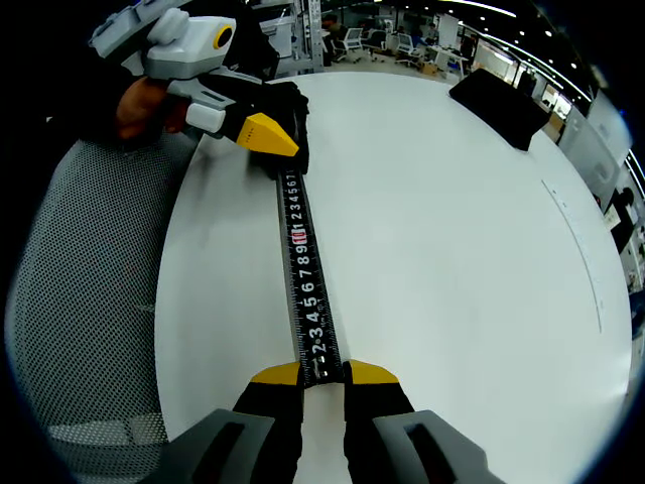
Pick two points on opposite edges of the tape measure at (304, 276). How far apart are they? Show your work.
True size: about 2.1 cm
Edge pixels: (287, 281), (321, 273)
Apparent size = sqrt((321 - 287)^2 + (281 - 273)^2) = 35 px
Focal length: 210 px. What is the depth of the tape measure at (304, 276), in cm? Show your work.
Depth = focal length * true size / apparent size = 210 * 2.1 / 35 = 12.6 cm
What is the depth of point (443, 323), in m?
0.136
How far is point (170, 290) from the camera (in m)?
0.153
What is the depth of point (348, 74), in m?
0.370
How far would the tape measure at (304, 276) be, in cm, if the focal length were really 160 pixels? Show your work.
Depth = focal length * true size / apparent size = 160 * 2.1 / 35 = 9.6 cm
